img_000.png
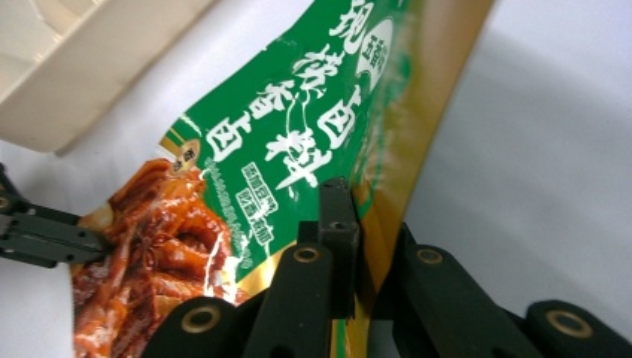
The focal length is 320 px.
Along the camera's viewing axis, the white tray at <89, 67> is 215 millimetres out.
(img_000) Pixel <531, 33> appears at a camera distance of 131 millimetres.
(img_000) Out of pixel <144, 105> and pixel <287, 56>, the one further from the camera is pixel <144, 105>.
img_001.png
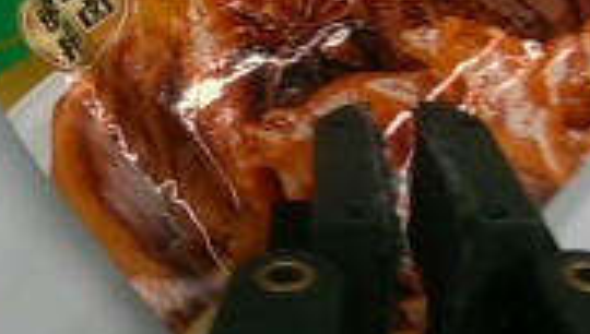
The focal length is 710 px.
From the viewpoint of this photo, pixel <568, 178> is 134 millimetres away.
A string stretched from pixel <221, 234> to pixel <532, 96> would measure 67 millimetres.
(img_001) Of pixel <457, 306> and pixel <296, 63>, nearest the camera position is pixel <457, 306>.
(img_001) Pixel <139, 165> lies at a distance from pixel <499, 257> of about 78 millimetres.
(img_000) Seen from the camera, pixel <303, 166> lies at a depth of 134 millimetres.
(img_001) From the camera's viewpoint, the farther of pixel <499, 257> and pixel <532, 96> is pixel <532, 96>.
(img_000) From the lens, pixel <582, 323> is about 54 millimetres away.
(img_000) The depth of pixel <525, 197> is 109 millimetres.
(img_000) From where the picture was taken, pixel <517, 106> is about 122 millimetres away.
